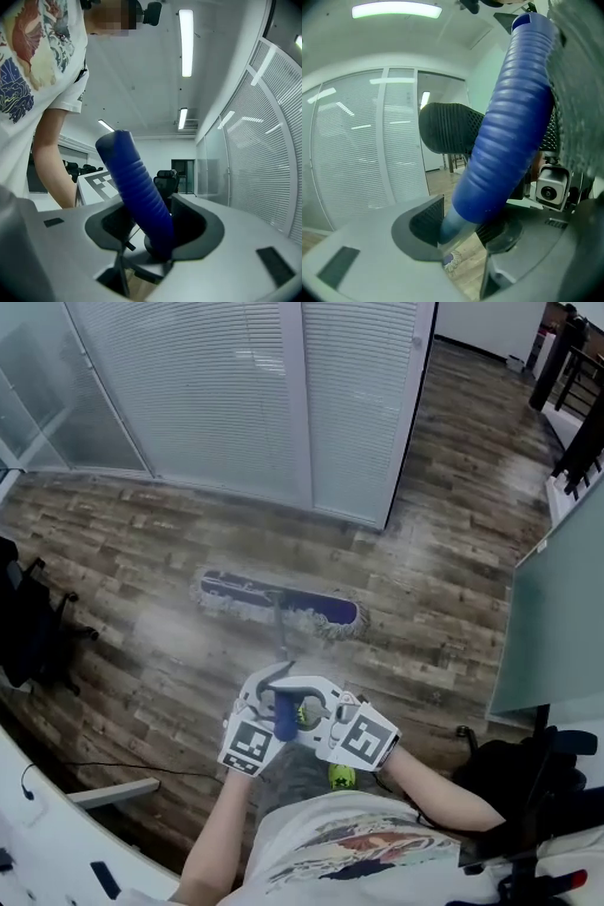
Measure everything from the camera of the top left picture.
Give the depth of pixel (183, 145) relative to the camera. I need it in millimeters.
4478 mm.
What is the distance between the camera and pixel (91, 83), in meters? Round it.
2.10 m.
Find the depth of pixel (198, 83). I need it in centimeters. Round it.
225 cm.
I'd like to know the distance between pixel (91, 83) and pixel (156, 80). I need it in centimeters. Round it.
206 cm.
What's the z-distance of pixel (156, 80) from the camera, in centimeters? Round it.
222 cm.
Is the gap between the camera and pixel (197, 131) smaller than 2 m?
No.
